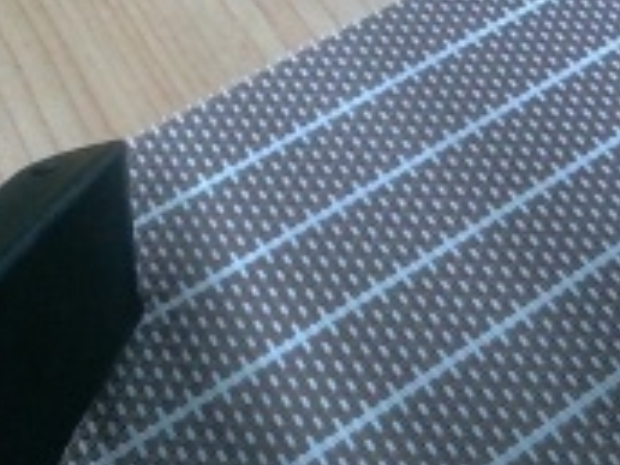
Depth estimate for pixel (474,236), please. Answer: ~104mm
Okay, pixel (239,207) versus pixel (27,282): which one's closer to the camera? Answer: Pixel (27,282)
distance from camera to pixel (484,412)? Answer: ~95mm
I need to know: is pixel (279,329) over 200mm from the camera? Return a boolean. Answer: False
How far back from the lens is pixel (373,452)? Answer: ~95mm
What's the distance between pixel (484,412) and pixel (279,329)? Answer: ~27mm
